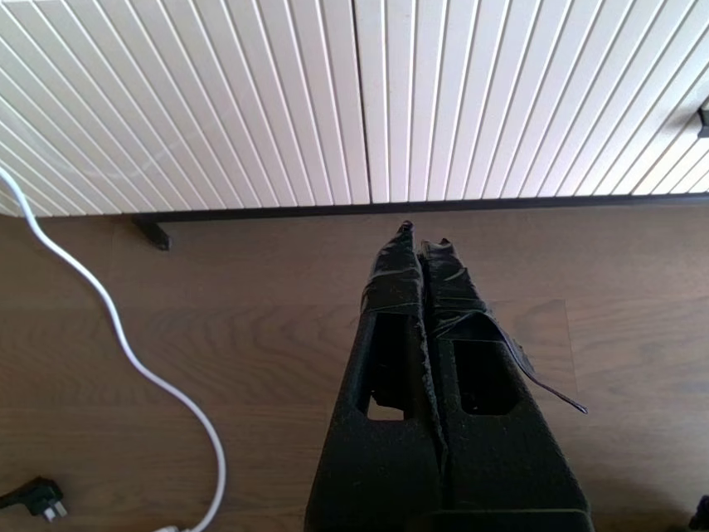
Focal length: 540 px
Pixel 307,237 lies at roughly 78.9 cm from the camera.
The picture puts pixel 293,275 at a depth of 76.9 cm.
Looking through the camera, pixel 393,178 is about 57.9 cm away.
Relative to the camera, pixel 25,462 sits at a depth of 70.7 cm.
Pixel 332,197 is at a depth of 61.8 cm.
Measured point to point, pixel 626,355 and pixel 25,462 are 80.0 cm apart.
